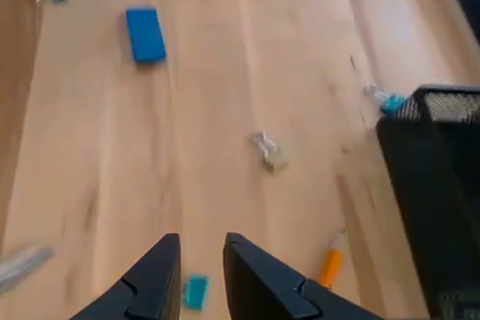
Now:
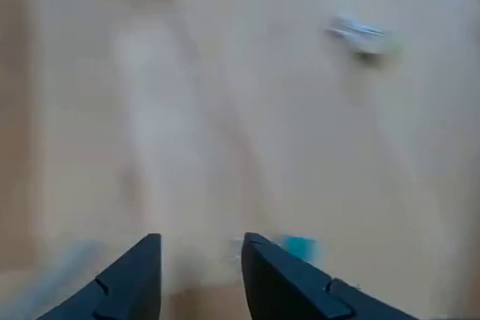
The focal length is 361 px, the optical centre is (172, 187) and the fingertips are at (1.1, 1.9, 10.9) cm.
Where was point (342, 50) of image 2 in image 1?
[256, 155]
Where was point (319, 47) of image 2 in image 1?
[241, 149]
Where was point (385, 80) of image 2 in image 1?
[276, 184]
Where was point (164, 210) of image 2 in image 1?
[112, 239]
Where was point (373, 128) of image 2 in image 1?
[261, 213]
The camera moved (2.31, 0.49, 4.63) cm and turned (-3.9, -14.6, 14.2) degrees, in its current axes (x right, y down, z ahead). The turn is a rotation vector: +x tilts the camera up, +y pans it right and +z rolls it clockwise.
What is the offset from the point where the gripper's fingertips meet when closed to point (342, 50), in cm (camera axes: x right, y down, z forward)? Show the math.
Match in image 1: (256, 155)
Lens distortion: small
Corrected for the turn = (256, 155) rotated by (3.9, 14.6, -14.2) degrees = (347, 92)
Disparity in y = 92 - 50 = 42 px
Pixels from centre = 92 - 187 = -95 px
Depth = (focal length * move down - pixels from centre * move ahead) / disparity = (361 * 0.49 - (-95) * 4.63) / 42 = (176.89 - (-439.85)) / 42 = 616.74 / 42 = 14.7 cm
Right of the camera = (x - centre x) * depth / focal length = (342 - 172) * 14.7 / 361 = 6.9 cm
Down from the camera = (y - centre y) * depth / focal length = (50 - 187) * 14.7 / 361 = -5.6 cm
From the fingertips = (right, down, depth) - fingertips = (6.9, -5.6, 14.7) - (1.1, 1.9, 10.9) = (5.8, -7.5, 3.8) cm
Between the fingers? no
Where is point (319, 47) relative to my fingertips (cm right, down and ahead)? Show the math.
Match in image 1: (241, 149)
Lens distortion: small
Corrected for the turn = (241, 149) rotated by (3.9, 14.6, -14.2) degrees = (328, 90)
Disparity in y = 90 - 47 = 43 px
Pixels from centre = 90 - 187 = -97 px
Depth = (focal length * move down - pixels from centre * move ahead) / disparity = (361 * 0.49 - (-97) * 4.63) / 43 = (176.89 - (-449.11)) / 43 = 626 / 43 = 14.6 cm
Right of the camera = (x - centre x) * depth / focal length = (319 - 172) * 14.6 / 361 = 5.9 cm
Down from the camera = (y - centre y) * depth / focal length = (47 - 187) * 14.6 / 361 = -5.7 cm
From the fingertips = (right, down, depth) - fingertips = (5.9, -5.7, 14.6) - (1.1, 1.9, 10.9) = (4.8, -7.6, 3.7) cm
Between the fingers? no
